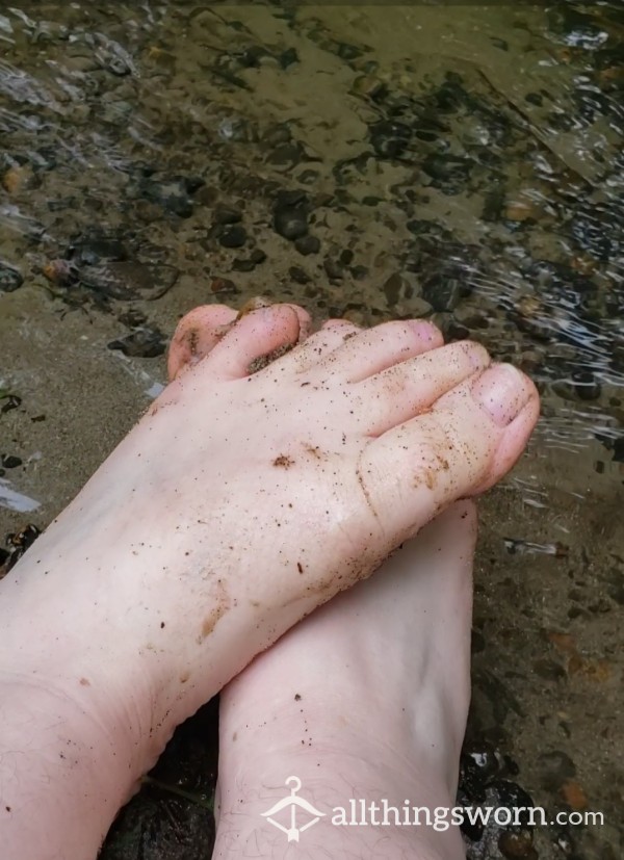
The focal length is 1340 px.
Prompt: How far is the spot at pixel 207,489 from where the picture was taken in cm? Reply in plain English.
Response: It's about 52.6cm away.

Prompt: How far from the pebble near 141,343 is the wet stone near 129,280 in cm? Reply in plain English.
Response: Looks like 4.0cm.

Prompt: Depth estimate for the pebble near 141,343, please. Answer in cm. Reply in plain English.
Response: It's roughly 64.8cm from the lens.

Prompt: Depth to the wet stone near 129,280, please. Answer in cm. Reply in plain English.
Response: The depth is 66.9cm.

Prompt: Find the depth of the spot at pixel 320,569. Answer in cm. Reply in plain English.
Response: Approximately 51.4cm.

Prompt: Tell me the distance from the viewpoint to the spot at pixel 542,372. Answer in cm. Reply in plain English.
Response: Looks like 65.3cm.

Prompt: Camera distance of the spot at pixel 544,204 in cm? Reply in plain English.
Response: Somewhere near 71.6cm.

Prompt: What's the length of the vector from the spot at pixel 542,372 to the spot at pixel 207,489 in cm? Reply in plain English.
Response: Close to 20.5cm.

